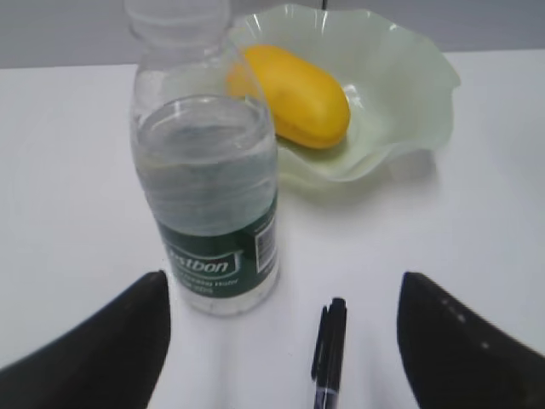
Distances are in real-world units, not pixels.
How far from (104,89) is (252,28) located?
0.133 metres

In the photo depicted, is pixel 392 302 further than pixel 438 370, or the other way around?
pixel 392 302

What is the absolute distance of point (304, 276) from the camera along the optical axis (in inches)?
9.52

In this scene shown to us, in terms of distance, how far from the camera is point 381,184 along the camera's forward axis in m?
0.301

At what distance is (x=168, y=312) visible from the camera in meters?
0.119

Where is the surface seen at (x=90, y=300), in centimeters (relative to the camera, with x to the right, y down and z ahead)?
(-9.7, 5.7, 22.0)

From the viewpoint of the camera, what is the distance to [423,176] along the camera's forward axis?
31.2 centimetres

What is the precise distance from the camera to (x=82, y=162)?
11.39 inches

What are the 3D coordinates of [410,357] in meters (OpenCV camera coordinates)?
(0.035, 0.043, 0.109)

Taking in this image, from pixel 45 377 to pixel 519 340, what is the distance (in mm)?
237

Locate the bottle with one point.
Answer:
(209, 170)

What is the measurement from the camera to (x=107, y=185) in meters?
0.277

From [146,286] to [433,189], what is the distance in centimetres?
24.8

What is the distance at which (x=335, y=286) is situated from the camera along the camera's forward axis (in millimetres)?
239

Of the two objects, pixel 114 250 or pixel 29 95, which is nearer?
pixel 114 250

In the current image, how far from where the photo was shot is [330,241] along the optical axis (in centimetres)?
26.1

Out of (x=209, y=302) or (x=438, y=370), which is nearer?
(x=438, y=370)

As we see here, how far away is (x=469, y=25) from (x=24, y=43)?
1.357ft
